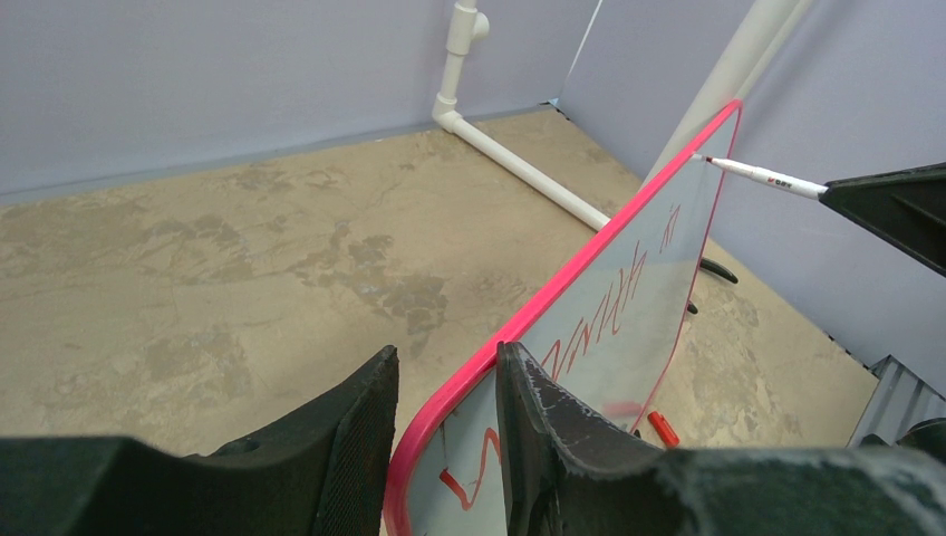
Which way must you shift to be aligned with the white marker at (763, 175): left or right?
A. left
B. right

B

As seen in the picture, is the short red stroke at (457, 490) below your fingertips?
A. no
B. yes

B

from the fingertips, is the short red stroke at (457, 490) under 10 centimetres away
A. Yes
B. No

A

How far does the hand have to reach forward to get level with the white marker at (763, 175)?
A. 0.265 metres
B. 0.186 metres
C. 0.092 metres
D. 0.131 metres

B

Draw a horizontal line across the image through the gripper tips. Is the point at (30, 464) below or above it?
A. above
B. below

B

